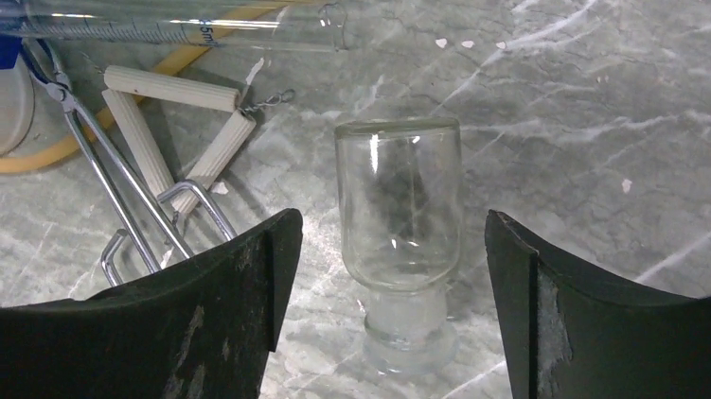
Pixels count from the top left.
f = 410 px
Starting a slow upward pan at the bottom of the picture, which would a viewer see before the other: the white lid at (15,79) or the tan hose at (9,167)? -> the tan hose
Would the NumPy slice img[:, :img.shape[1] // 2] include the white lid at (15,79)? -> yes
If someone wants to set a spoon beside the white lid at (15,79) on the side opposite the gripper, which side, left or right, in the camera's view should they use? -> left
